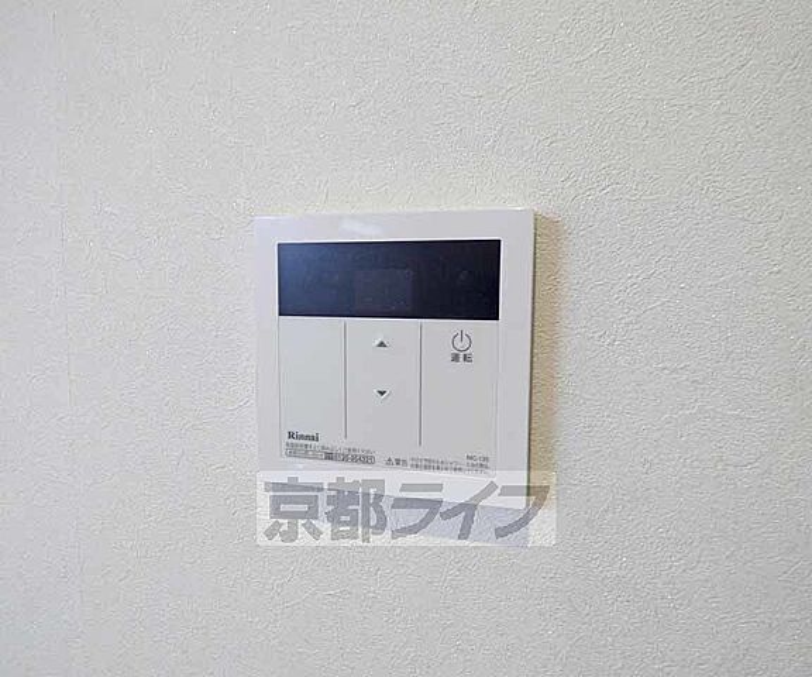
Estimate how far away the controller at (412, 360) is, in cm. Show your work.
Edge pixels: (257, 339), (533, 339)
Actual size ≈ 12.2 cm
Apparent size = 533 − 257 = 276 px
Focal length ≈ 490 px
Depth = focal length × actual size / apparent size = 490 × 12.2 / 276 = 21.7 cm
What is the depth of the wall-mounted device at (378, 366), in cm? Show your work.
Edge pixels: (256, 350), (531, 350)
Actual size ≈ 12.2 cm
Apparent size = 531 − 256 = 275 px
Depth = focal length × actual size / apparent size = 490 × 12.2 / 275 = 21.7 cm
